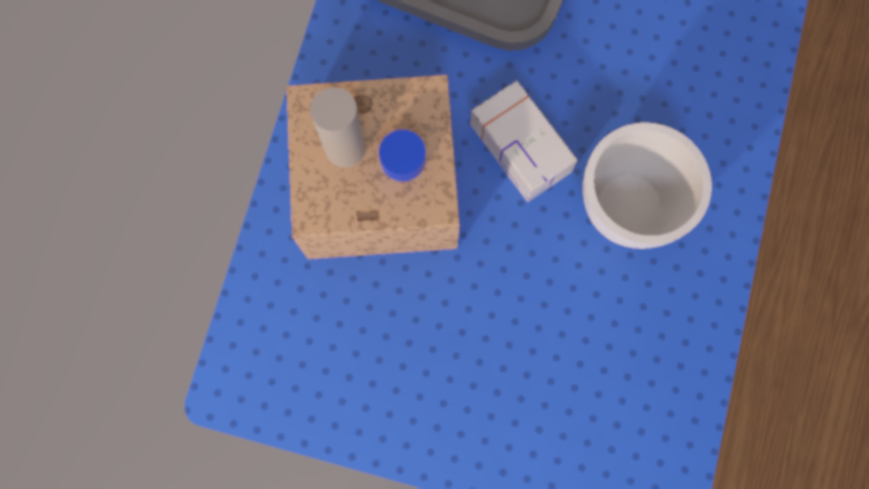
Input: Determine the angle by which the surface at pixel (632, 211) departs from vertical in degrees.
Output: 90 deg
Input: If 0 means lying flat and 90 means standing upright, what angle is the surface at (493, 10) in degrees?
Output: 0 deg
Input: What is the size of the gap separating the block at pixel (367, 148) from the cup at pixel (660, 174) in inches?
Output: 2.8 inches
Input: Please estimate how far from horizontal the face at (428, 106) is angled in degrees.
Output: 0 deg
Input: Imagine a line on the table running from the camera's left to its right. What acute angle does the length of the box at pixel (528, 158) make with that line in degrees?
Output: 55 deg
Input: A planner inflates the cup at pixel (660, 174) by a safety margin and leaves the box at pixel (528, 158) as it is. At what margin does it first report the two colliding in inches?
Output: 0.4 inches
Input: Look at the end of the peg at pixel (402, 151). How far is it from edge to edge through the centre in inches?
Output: 1.0 inches
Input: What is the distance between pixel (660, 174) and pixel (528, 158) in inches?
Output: 3.1 inches
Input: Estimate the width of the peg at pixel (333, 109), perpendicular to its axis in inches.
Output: 0.9 inches
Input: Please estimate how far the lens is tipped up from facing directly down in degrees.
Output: 12 deg
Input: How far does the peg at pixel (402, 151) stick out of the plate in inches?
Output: 0.5 inches
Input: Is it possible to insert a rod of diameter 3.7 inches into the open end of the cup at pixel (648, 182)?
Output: no
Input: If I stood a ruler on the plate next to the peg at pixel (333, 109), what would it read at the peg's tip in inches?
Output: 2.3 inches
